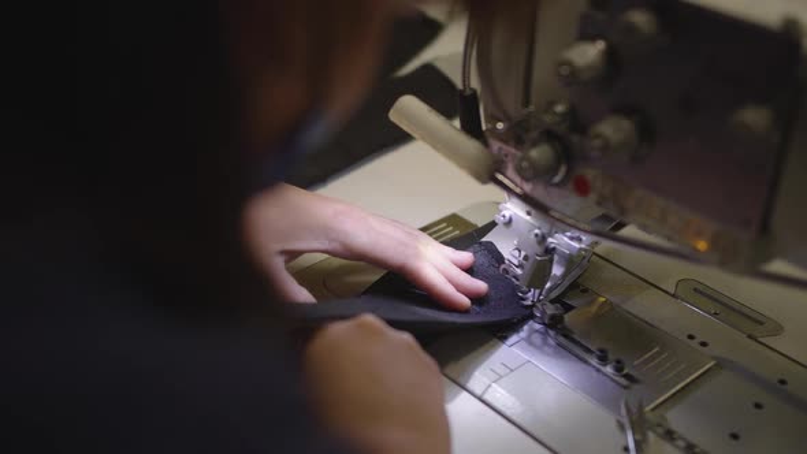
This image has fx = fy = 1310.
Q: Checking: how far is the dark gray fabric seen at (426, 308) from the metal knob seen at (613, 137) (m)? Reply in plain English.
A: roughly 0.217 m
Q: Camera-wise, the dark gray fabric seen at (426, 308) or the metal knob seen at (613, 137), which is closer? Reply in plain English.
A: The closer one is the metal knob.
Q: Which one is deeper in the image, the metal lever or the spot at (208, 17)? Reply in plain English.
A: My answer is the metal lever.
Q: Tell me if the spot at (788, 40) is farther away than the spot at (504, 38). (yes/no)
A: No.
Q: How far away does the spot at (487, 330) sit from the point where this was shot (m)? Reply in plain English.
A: Roughly 0.905 m.
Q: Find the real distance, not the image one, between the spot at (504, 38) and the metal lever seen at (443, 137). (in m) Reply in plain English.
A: Estimated: 0.076 m.
